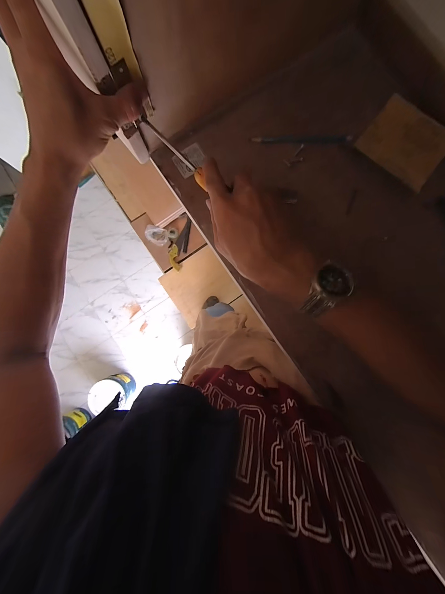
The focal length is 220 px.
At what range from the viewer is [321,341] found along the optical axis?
30.7 cm

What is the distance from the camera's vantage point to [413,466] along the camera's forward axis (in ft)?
0.875

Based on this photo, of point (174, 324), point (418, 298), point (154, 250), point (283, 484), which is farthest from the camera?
point (174, 324)

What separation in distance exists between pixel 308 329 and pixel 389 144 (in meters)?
0.297

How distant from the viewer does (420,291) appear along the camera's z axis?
0.308 metres

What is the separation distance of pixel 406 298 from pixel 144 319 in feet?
6.076

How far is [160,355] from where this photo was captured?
1905 mm

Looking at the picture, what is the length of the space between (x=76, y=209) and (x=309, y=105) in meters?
2.243

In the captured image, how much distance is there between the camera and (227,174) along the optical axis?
0.316m

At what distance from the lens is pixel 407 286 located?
0.305 m

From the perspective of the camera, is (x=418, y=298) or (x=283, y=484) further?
(x=418, y=298)

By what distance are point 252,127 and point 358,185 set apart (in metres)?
0.182

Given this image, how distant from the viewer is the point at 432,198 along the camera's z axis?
0.312 metres

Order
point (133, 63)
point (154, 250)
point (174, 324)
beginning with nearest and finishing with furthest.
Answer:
point (133, 63)
point (154, 250)
point (174, 324)

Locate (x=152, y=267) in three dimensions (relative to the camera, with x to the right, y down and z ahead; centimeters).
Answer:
(-62.4, -26.2, 193.3)

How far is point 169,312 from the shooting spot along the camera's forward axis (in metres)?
1.902

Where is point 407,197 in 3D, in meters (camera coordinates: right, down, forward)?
(0.266, -0.142, 0.313)

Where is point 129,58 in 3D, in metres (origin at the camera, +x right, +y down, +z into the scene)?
(-0.093, -0.237, 0.217)

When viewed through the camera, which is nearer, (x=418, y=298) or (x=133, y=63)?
(x=133, y=63)

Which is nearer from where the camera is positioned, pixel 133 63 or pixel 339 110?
pixel 133 63

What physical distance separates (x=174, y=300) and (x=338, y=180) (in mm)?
1103

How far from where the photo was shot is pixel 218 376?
28.5 centimetres

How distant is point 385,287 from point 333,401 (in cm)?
17.2
